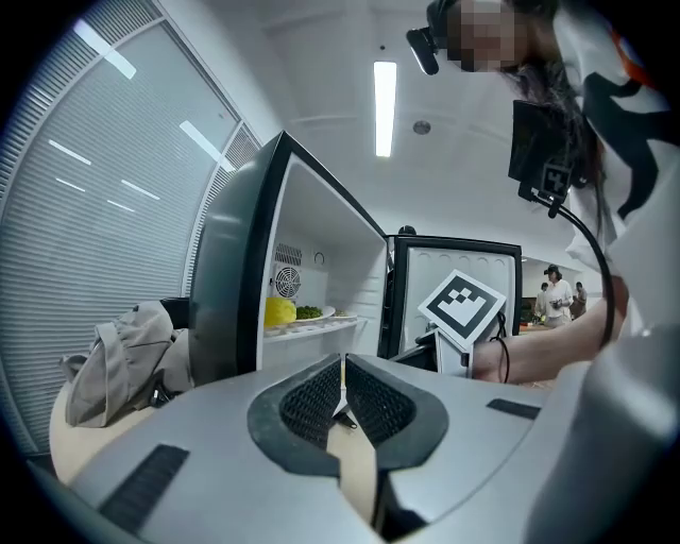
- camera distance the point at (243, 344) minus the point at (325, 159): -2.5 meters.
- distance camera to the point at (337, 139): 2.2 meters.
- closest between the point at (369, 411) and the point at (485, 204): The point at (369, 411).
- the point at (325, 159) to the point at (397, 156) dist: 1.3 meters.
